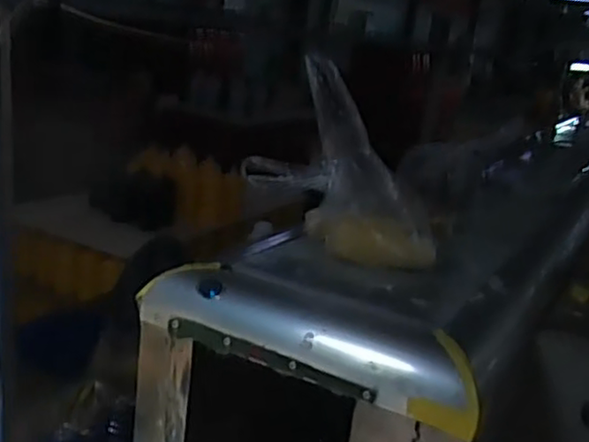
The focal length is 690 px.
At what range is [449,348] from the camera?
702mm

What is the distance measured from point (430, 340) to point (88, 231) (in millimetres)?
1551

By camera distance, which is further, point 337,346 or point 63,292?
point 63,292

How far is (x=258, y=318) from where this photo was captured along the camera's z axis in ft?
2.55

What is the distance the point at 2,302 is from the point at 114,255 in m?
1.01

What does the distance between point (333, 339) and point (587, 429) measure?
38.2 centimetres

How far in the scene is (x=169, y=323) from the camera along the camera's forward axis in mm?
816

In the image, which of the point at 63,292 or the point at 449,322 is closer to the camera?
the point at 449,322

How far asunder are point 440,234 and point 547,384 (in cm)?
29.9

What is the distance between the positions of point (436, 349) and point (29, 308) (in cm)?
165.2

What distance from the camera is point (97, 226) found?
2.08m

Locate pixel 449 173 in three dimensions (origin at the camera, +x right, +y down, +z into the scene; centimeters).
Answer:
(27.5, -8.4, 123.2)

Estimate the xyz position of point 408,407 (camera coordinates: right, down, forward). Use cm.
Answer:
(11.6, 19.0, 69.7)

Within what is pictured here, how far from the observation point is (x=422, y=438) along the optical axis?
0.70 m

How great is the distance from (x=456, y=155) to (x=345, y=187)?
16.79 inches

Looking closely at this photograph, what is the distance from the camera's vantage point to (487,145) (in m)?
1.31

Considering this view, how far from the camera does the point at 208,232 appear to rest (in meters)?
2.22

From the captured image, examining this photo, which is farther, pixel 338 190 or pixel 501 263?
pixel 501 263

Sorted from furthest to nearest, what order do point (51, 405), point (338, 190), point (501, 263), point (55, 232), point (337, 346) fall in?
point (55, 232) > point (51, 405) > point (501, 263) > point (338, 190) > point (337, 346)

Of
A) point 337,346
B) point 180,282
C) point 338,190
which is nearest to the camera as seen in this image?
point 337,346

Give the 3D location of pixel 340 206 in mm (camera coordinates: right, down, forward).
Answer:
(61, -19, 916)

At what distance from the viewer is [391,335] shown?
0.73 meters

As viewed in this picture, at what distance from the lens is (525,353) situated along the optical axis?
902mm
